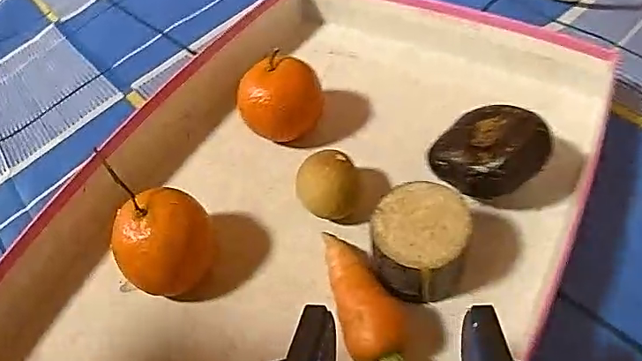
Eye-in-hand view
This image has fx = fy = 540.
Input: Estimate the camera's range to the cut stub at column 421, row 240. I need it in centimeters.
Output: Roughly 17.9 cm.
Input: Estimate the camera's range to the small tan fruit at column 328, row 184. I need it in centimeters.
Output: Roughly 20.7 cm.
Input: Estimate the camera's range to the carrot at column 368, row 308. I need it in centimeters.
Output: Roughly 17.1 cm.
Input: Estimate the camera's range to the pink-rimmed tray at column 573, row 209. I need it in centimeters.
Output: Roughly 19.1 cm.
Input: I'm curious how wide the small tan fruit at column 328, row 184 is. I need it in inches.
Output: Somewhere near 1.0 in.
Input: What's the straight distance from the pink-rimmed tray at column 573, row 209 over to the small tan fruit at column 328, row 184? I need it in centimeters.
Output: About 9.2 cm, straight-line.
